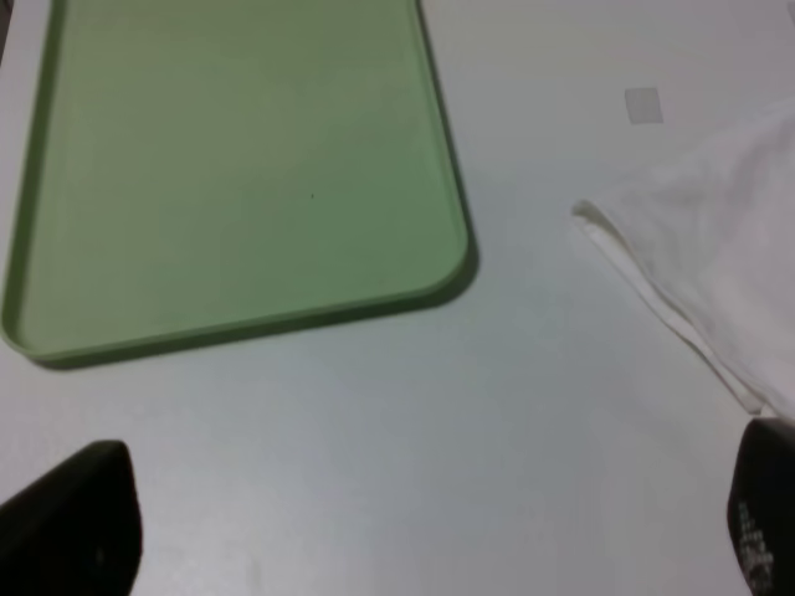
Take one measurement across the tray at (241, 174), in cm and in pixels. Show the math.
Physical span ≈ 26.9 cm
Edges: (22, 183), (456, 183)
Apparent span = 456 - 22 = 434 px
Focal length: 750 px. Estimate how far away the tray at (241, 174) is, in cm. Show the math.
Depth = focal length × physical span / apparent span = 750 × 26.9 / 434 = 46.5 cm
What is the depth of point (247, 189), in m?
0.453
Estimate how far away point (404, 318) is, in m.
0.402
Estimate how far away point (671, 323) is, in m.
0.371
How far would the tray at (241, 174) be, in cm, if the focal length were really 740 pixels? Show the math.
Depth = focal length × physical span / apparent span = 740 × 26.9 / 434 = 45.9 cm
